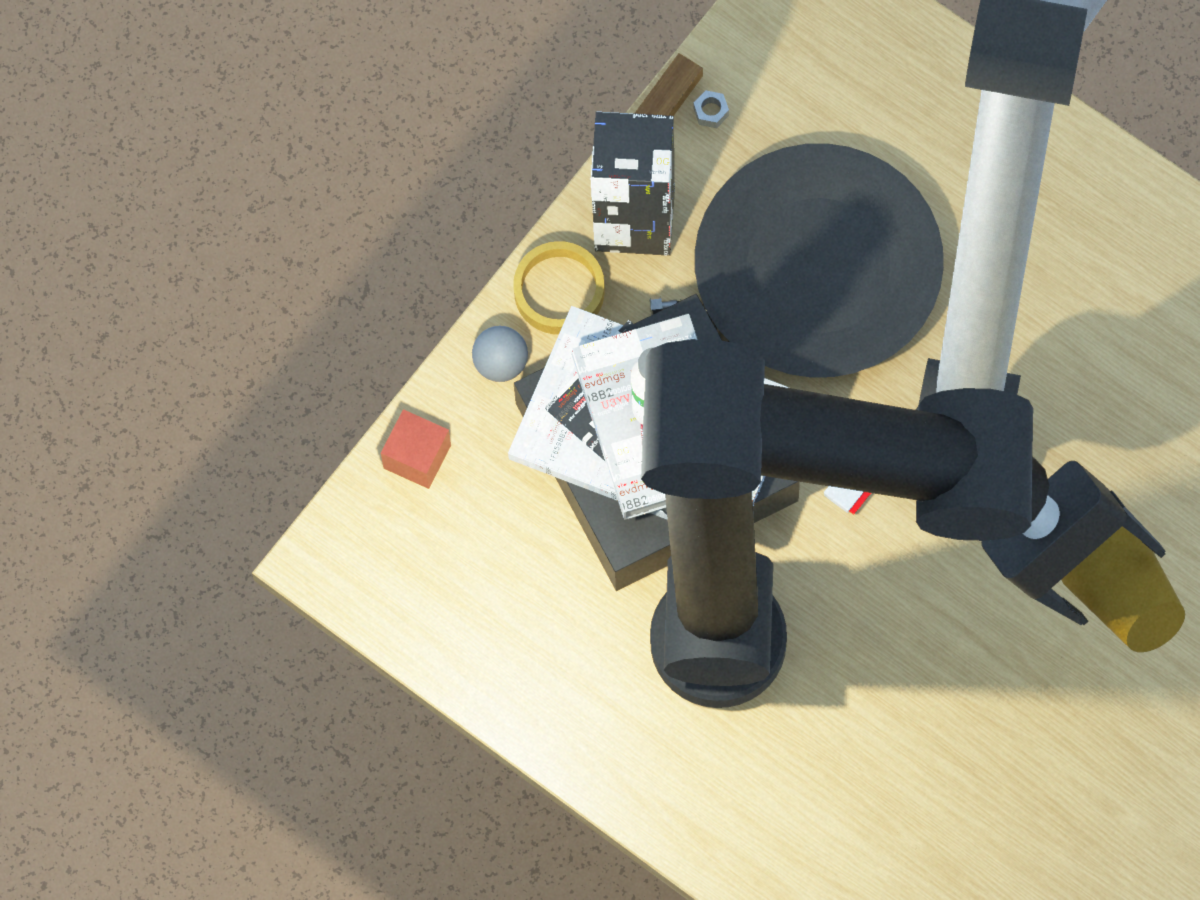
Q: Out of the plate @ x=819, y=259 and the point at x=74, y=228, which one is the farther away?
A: The point at x=74, y=228.
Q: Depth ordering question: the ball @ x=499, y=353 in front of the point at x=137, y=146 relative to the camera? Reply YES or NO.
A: YES.
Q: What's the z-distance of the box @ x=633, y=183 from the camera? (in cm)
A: 516 centimeters.
